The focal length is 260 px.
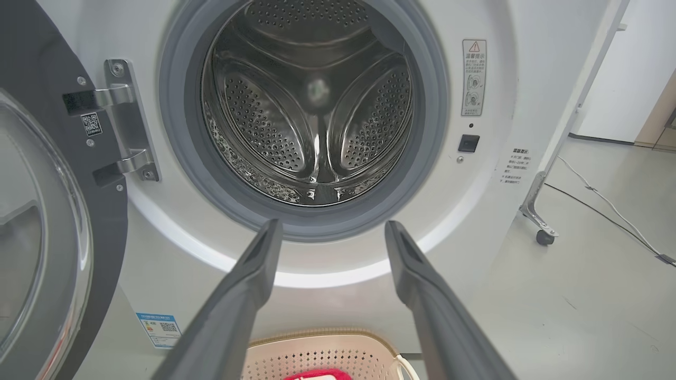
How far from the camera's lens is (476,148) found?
30.1 cm

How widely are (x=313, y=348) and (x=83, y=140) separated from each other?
0.409 m

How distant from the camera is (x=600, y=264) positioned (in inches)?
34.02

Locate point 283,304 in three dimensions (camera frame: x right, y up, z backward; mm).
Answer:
(-86, -161, -415)

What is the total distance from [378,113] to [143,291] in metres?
0.578

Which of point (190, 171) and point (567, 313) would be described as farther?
point (567, 313)

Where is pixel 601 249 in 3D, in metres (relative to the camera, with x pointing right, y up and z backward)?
(1.003, -0.172, -0.940)

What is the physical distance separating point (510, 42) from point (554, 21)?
4.0 cm

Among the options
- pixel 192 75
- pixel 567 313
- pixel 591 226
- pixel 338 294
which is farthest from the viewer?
pixel 591 226

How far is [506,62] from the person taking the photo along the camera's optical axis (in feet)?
0.831

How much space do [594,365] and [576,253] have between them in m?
0.490

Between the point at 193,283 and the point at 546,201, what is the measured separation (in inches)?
58.07

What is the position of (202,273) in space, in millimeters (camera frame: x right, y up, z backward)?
(-196, -100, -372)

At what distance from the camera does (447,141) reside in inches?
11.80

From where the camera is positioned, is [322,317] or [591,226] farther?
[591,226]

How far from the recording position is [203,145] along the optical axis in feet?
1.053

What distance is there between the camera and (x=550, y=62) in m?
0.245

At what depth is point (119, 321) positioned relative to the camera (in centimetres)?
43.7

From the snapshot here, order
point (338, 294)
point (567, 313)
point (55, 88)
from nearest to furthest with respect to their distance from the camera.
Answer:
1. point (55, 88)
2. point (338, 294)
3. point (567, 313)

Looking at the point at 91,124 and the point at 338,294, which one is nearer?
the point at 91,124

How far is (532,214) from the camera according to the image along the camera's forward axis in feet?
3.333

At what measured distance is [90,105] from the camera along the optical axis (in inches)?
9.26

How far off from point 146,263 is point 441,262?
1.385ft
